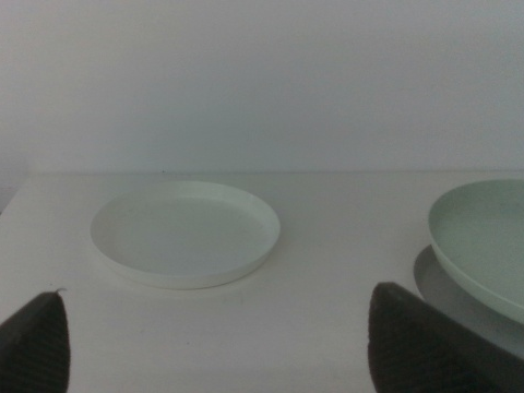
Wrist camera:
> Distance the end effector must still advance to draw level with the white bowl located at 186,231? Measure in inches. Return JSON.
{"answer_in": 14.0}
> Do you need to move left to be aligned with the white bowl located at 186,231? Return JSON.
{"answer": true}
